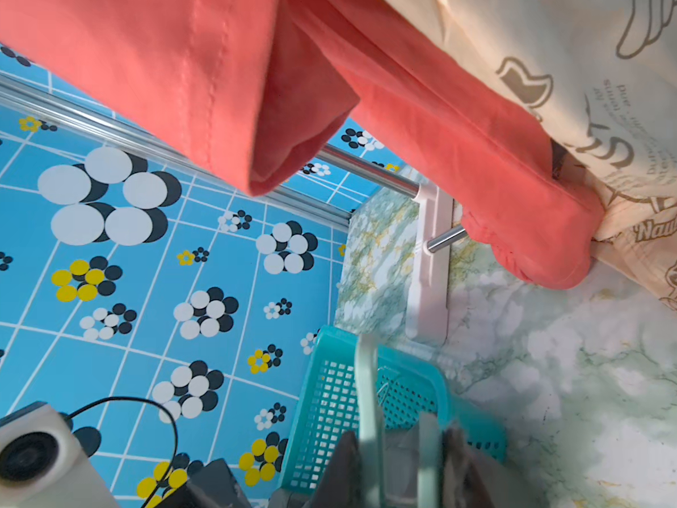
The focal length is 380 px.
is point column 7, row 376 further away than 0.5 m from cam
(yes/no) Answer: yes
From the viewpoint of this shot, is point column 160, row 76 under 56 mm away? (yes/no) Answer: no
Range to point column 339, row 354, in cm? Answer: About 59.8 cm.
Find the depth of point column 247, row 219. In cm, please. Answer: Looks like 94.6 cm.
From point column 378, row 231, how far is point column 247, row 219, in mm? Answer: I'd say 372 mm.
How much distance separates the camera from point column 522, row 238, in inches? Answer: Roughly 10.3 in.
